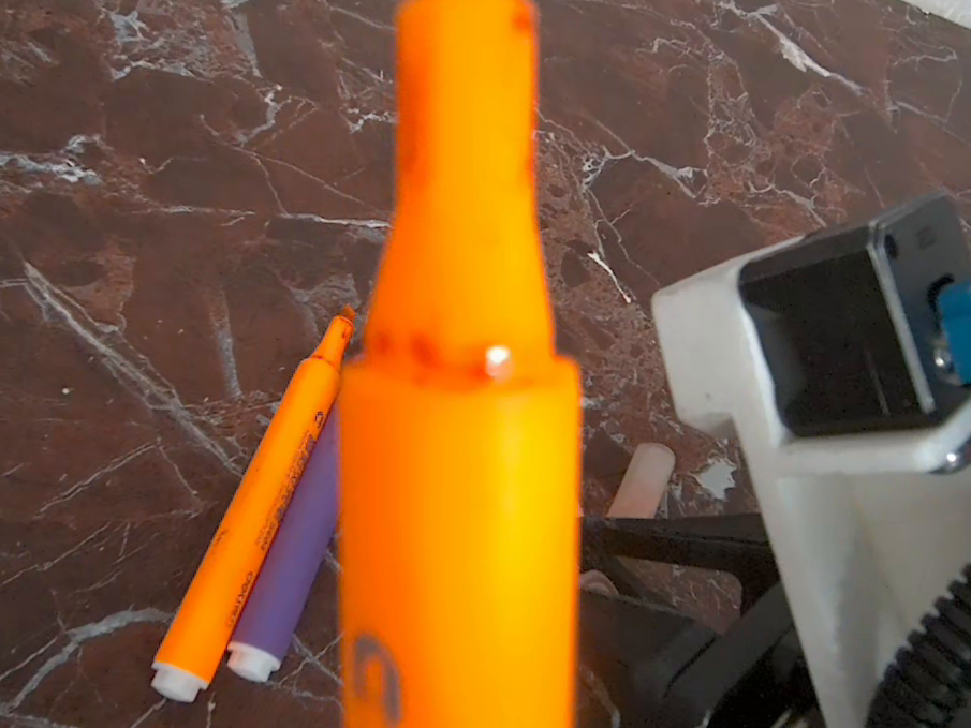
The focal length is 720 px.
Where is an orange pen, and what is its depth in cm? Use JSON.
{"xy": [196, 642], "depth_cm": 19.1}
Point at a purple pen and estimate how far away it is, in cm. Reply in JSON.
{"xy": [261, 642], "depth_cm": 19.6}
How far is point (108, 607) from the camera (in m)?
0.20
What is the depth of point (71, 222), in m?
0.24
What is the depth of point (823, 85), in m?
0.45
